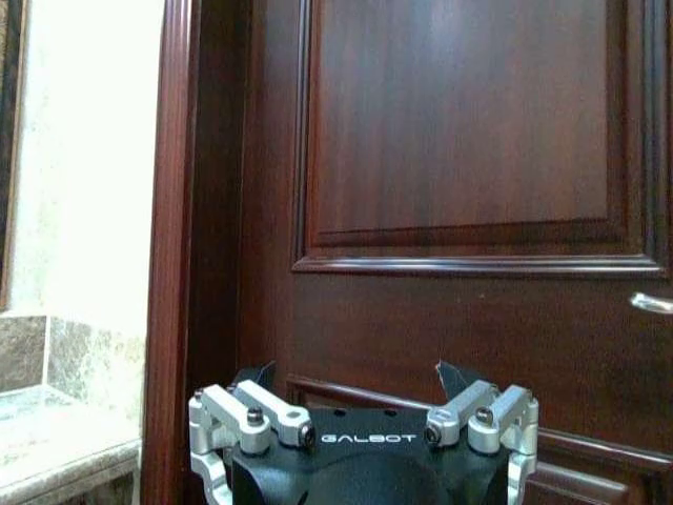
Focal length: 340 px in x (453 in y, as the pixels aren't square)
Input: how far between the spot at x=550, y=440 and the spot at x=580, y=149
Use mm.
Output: ~233 mm
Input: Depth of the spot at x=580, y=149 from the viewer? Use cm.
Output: ~36.4 cm
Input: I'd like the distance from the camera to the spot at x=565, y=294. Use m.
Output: ~0.365 m
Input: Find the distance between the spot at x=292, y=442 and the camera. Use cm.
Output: ~12.7 cm
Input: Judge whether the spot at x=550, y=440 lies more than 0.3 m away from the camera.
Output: yes
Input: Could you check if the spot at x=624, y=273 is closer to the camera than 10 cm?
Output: no
